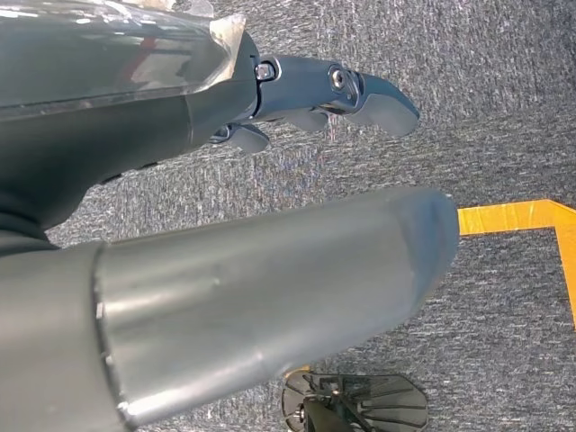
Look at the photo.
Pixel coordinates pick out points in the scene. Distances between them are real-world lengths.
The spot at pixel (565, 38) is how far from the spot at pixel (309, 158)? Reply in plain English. Approximately 11.2 inches.
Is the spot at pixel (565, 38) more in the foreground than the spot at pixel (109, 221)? yes
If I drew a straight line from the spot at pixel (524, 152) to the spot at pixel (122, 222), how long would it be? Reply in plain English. Around 17.6 inches, point to point.
